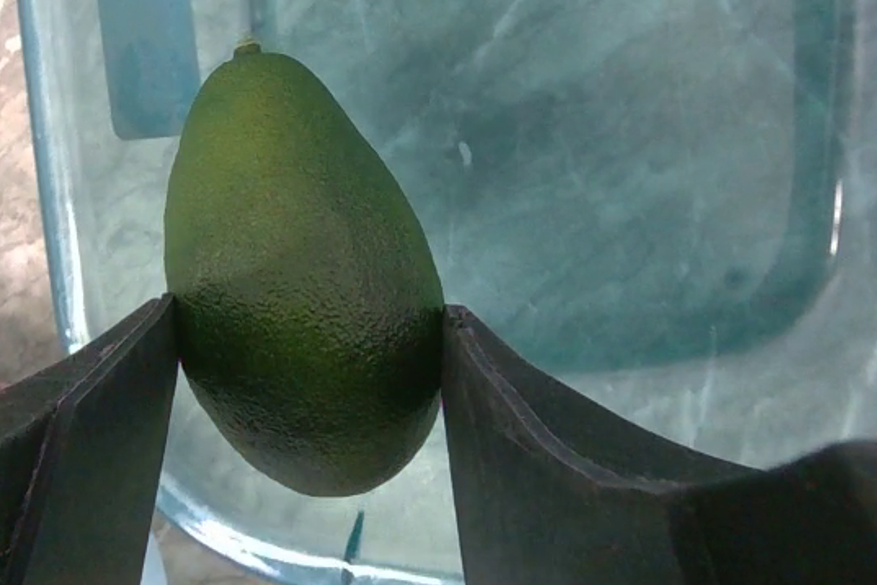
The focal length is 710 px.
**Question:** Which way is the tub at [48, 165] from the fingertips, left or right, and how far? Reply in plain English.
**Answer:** Relative to the jaws, the side-to-side position of the tub at [48, 165] is 2.7 in left.

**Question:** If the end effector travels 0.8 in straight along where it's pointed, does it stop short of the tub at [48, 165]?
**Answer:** Yep.

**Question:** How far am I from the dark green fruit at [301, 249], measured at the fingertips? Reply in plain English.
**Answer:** Distance from the fingertips to the dark green fruit at [301, 249]: 1.0 in.

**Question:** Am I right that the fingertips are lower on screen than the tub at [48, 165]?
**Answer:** Yep.

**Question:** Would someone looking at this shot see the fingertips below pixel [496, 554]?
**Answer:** Nope.

